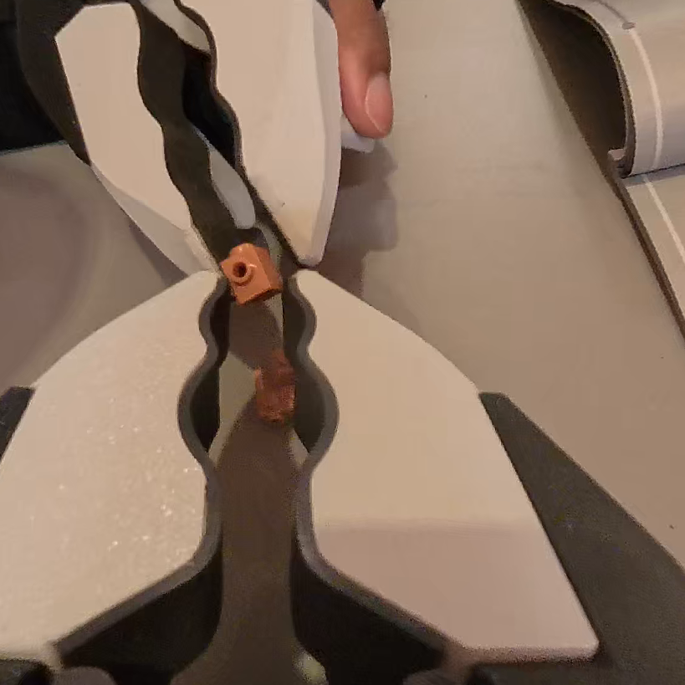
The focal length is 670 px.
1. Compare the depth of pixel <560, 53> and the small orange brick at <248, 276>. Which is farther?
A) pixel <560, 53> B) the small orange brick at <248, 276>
A
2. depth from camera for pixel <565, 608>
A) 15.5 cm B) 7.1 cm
B
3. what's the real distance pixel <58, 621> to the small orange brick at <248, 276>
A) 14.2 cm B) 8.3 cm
B
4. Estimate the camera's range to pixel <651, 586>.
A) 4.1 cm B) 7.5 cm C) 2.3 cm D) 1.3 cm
B
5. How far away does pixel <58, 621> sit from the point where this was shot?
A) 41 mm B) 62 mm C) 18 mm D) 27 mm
B
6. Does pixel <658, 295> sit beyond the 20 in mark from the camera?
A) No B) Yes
A
